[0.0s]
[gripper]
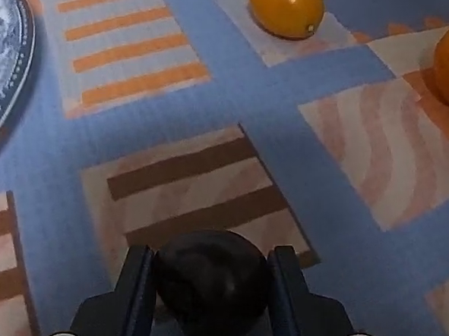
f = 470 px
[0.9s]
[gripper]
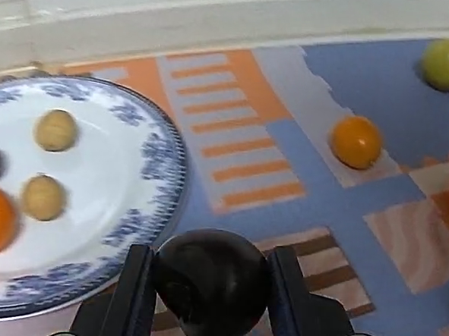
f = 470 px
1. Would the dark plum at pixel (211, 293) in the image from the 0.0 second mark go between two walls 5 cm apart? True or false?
True
